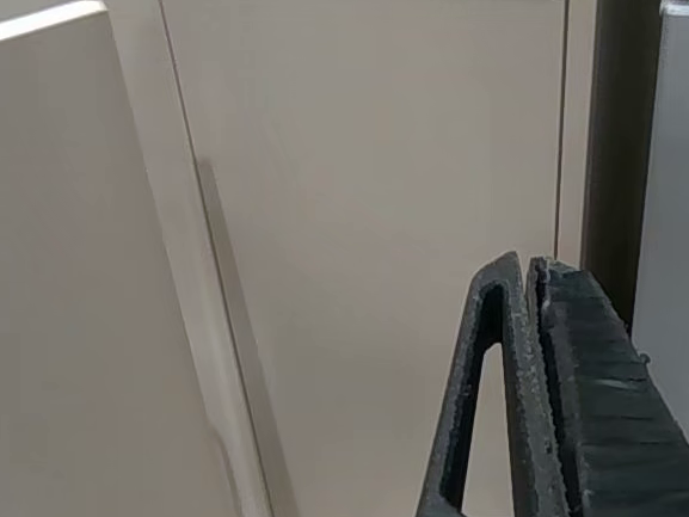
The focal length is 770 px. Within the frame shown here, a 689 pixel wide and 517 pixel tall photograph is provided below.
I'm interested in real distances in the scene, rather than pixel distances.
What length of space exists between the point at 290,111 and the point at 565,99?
0.707 feet

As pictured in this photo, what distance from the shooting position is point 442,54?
1.762 feet

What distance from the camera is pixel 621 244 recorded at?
0.560 metres

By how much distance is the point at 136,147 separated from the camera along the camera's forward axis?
62.5 cm

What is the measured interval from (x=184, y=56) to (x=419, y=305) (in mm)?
270

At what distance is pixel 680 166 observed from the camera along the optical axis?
41.8cm

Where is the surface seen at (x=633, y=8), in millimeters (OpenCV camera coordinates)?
(188, -164, 488)

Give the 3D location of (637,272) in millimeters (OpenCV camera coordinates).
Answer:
(184, 8, 463)

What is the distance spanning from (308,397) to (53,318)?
0.896ft

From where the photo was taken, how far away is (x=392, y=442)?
740 mm

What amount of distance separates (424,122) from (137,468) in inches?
15.23

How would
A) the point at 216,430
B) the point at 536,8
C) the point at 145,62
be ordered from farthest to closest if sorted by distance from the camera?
1. the point at 216,430
2. the point at 145,62
3. the point at 536,8

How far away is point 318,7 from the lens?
56.2 centimetres

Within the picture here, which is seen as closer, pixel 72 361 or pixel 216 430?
pixel 72 361

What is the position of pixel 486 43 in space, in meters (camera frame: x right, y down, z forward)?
(0.096, -0.145, 0.520)

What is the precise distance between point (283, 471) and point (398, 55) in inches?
19.34

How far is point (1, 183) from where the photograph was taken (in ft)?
1.707

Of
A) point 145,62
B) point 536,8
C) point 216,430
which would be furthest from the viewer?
point 216,430

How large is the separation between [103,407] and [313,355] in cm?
19.2

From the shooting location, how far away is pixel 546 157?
1.763ft

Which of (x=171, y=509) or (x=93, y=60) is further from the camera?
(x=171, y=509)

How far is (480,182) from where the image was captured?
1.863 ft
